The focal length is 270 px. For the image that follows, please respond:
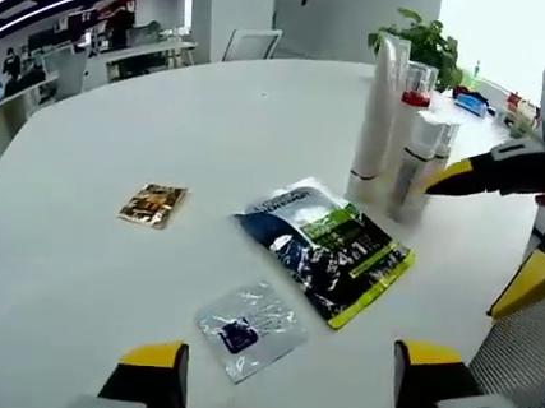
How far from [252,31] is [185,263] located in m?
1.21

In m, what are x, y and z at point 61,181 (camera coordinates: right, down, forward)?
(-0.322, -0.040, 0.319)

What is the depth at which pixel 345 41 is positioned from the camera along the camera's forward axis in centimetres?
253.3

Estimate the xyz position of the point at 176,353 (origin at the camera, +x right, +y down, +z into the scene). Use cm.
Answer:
(-3.8, 5.7, 8.8)

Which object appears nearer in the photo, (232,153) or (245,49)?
(232,153)

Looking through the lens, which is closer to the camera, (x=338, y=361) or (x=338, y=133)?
(x=338, y=361)

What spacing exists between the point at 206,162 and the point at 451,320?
1.124ft

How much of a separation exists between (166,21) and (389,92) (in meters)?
5.94

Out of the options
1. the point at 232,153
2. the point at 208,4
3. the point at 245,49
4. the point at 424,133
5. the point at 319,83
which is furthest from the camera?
the point at 208,4

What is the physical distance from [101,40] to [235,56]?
12.889 ft

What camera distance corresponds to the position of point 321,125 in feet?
1.60

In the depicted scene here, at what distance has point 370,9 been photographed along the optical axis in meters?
2.12

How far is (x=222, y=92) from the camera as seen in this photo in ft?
2.08

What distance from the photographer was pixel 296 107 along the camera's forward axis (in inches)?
21.97

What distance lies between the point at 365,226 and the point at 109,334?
0.26 metres

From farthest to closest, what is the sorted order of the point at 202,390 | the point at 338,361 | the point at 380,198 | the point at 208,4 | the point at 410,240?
the point at 208,4
the point at 380,198
the point at 410,240
the point at 338,361
the point at 202,390

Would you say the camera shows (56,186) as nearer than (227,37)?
Yes

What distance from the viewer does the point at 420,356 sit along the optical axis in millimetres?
80

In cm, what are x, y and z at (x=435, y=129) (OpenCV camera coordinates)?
(15.3, -7.3, 21.4)

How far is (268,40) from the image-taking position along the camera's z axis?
4.147ft

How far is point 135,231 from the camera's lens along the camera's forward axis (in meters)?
0.25

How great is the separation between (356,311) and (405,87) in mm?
231

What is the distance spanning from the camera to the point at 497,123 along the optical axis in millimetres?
879
